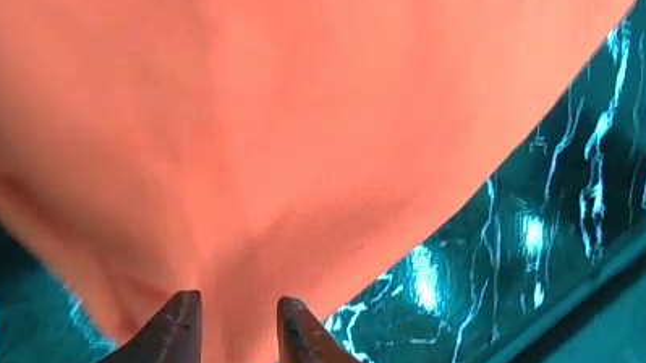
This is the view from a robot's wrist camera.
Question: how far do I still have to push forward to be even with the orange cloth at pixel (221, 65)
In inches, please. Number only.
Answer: 1.2

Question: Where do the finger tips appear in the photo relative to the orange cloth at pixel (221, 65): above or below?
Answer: below

